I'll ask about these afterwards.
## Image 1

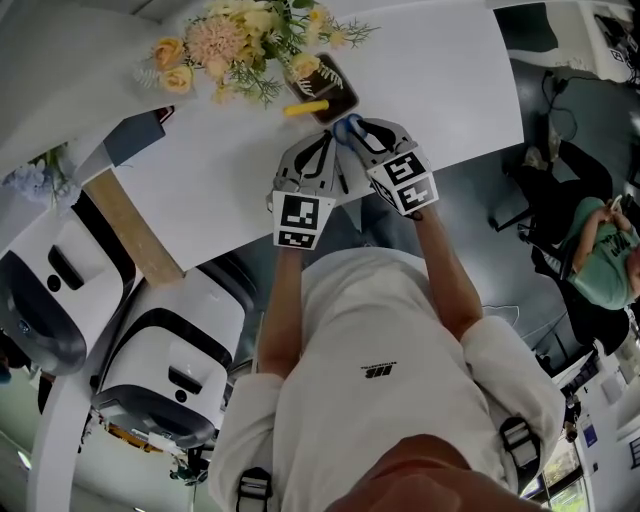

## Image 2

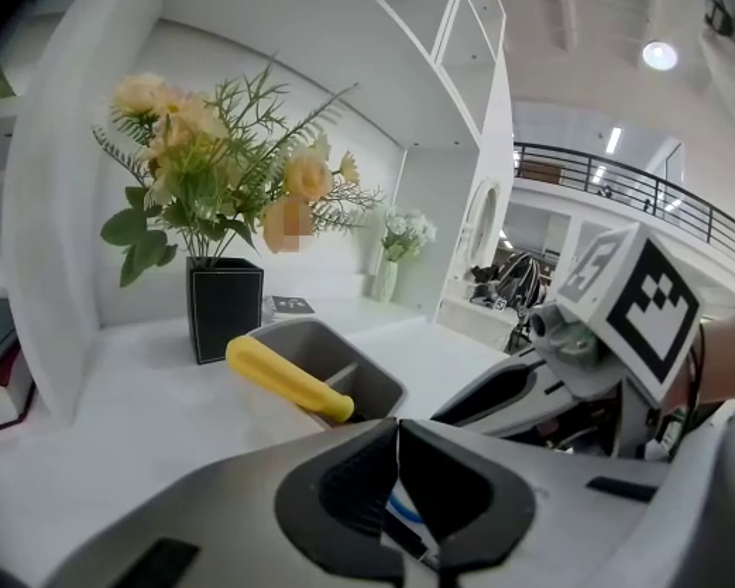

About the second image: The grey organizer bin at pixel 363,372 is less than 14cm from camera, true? no
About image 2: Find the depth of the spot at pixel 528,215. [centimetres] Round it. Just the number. 353
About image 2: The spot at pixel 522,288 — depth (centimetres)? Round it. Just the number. 119
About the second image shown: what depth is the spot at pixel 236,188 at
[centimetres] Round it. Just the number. 15
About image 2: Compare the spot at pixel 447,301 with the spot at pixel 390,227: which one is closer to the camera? spot at pixel 390,227
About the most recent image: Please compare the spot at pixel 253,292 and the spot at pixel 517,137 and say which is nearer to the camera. spot at pixel 253,292
